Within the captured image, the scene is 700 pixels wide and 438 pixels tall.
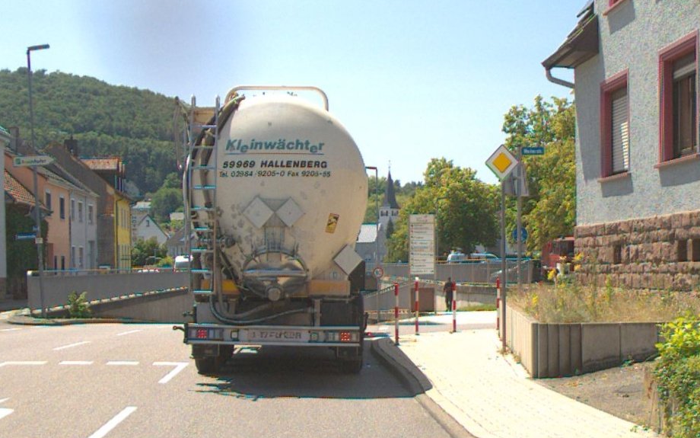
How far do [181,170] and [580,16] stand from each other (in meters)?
11.3

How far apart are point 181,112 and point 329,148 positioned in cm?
197

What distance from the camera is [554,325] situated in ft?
50.7

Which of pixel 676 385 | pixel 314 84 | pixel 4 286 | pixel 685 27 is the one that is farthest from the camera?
pixel 4 286

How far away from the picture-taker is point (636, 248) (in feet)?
67.5

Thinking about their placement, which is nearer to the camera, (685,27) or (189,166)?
(189,166)

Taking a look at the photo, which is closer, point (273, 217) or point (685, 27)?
point (273, 217)

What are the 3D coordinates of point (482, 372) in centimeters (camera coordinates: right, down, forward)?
(182, 200, 1671)

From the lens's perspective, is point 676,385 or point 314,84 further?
point 314,84

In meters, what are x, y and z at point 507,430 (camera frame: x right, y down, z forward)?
(1.46, 1.86, 11.27)

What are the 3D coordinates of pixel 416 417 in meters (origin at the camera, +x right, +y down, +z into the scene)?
(0.72, 2.04, 13.21)

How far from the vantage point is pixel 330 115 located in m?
16.4

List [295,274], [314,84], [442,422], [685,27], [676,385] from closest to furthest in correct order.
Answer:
1. [676,385]
2. [442,422]
3. [295,274]
4. [314,84]
5. [685,27]

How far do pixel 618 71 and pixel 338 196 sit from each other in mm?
7741

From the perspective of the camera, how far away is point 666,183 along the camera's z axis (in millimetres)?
19179

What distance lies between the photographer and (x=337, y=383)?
17048 millimetres

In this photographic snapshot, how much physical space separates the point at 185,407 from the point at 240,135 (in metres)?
3.80

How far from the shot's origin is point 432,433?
38.5ft

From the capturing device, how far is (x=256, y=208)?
15.8 meters

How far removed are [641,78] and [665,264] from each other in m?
3.14

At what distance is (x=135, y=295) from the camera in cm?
6167

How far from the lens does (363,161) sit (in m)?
16.4

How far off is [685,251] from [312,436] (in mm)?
8797
